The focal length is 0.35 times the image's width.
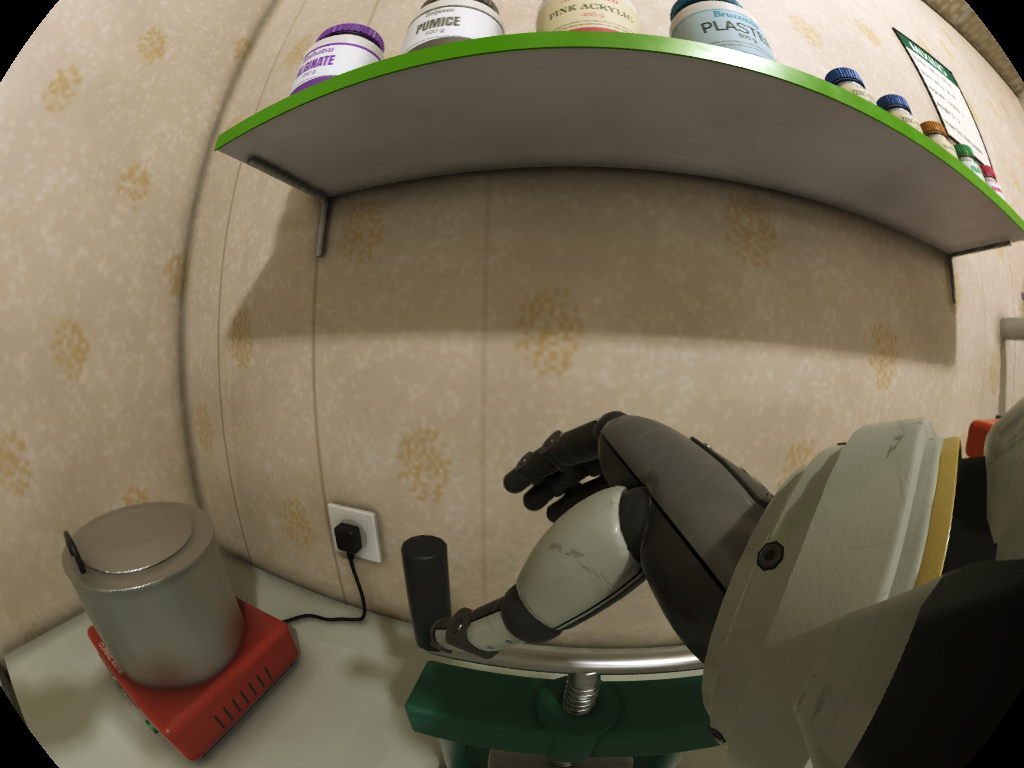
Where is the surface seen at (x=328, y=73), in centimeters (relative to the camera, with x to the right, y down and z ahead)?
(-18.2, -30.8, 22.6)

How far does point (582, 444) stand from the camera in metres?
0.126

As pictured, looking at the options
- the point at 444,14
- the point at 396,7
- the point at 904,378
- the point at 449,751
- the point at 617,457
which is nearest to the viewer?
the point at 617,457

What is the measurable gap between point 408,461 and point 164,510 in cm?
35.9

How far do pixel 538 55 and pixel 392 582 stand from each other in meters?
0.645

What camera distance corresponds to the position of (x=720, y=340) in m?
0.362

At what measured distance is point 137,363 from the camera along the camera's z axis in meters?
0.407

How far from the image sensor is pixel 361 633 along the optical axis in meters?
0.426

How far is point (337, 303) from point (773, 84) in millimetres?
537

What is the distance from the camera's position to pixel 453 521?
43.8 cm

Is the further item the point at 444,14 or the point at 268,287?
the point at 268,287

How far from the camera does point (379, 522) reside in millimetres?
458

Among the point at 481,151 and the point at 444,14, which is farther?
the point at 481,151

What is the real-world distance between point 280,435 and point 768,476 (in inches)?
27.51

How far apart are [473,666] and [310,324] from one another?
53.3cm

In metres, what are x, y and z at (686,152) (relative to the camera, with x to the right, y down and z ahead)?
(0.188, -0.249, 0.297)

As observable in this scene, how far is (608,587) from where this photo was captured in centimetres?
6.7

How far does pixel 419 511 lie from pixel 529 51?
0.506 meters

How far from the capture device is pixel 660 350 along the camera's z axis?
37.6cm

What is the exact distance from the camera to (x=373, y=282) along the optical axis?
424 mm

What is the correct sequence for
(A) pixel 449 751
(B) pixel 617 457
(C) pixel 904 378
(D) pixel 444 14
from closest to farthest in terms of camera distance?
(B) pixel 617 457, (A) pixel 449 751, (D) pixel 444 14, (C) pixel 904 378

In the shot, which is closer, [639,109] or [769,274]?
[639,109]

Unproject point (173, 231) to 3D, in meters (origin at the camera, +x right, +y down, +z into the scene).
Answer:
(-0.688, -0.310, 0.446)
